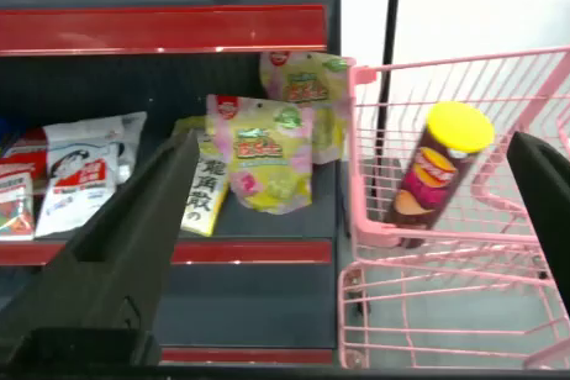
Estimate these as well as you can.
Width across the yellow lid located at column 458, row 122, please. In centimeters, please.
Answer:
The real width of the yellow lid located at column 458, row 122 is roughly 6.8 cm.
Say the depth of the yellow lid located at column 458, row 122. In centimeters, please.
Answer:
Looking through the camera, the yellow lid located at column 458, row 122 is about 41.9 cm away.
